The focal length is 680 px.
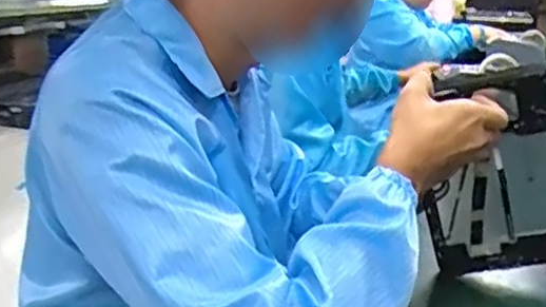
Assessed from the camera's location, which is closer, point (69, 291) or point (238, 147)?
point (69, 291)

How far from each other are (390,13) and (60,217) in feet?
6.234

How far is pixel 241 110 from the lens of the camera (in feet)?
2.497

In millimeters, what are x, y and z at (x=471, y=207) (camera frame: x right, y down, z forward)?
(228, 62, 778)

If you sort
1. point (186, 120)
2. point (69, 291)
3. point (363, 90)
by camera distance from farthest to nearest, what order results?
point (363, 90), point (69, 291), point (186, 120)

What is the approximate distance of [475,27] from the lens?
2.239 metres

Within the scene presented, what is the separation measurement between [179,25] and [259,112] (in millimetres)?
166

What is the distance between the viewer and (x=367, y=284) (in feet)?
1.826

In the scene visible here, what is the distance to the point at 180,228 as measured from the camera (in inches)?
21.56

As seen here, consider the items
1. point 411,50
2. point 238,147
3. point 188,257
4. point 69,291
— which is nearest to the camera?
point 188,257

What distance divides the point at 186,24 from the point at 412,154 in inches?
9.99

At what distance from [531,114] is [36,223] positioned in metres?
0.525

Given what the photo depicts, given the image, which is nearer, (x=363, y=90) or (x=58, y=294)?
(x=58, y=294)

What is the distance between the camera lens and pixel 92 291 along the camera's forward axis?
2.207 feet

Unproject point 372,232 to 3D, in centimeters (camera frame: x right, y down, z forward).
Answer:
(8.3, 6.6, 57.0)

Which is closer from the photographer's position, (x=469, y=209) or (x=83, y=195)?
(x=83, y=195)

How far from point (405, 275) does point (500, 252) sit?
0.928 feet

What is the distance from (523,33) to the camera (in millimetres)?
2325

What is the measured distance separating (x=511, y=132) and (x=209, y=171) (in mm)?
329

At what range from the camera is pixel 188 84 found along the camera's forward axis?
65.5 centimetres

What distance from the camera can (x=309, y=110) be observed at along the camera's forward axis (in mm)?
1257

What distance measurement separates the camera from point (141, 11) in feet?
2.219

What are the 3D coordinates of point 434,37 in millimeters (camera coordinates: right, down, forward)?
(537, -385, 2257)
